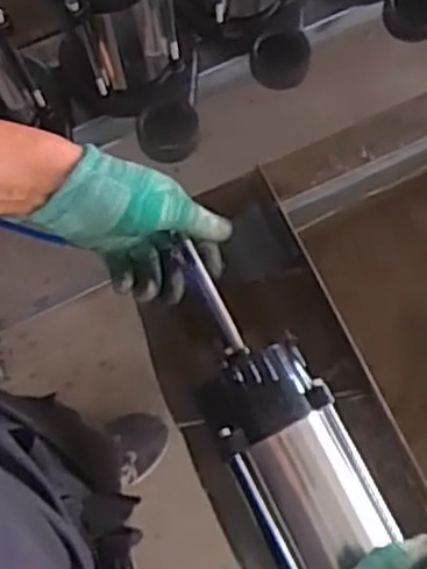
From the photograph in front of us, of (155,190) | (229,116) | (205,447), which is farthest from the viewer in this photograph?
(229,116)

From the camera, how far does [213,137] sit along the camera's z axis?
5.675 feet

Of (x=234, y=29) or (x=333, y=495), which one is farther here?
(x=234, y=29)

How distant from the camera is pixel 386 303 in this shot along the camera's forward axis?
0.90 meters

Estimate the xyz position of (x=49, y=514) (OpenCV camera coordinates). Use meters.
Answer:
(-0.091, 0.127, 0.471)

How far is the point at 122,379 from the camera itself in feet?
4.78

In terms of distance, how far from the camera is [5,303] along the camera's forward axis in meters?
1.50

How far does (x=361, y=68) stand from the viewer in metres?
1.64

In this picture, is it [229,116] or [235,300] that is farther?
[229,116]

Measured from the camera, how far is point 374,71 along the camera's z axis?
165.8 cm

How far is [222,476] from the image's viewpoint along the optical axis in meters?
0.67

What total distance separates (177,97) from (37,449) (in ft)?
1.14

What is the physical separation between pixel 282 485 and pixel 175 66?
1.226 ft

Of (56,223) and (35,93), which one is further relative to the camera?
(35,93)

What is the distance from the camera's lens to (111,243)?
63.2 centimetres

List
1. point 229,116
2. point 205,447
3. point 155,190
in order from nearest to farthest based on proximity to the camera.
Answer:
point 155,190, point 205,447, point 229,116

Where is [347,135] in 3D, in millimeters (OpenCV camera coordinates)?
(123, -137, 720)

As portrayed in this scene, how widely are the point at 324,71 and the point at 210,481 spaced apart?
3.920ft

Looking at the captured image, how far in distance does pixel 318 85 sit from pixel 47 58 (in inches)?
39.51

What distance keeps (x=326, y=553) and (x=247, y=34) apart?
0.45m

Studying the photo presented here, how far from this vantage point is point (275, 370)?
0.60 metres

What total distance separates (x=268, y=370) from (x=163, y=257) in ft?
0.42

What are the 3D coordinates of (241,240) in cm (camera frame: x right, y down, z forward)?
(2.5, -4.0, 70.6)
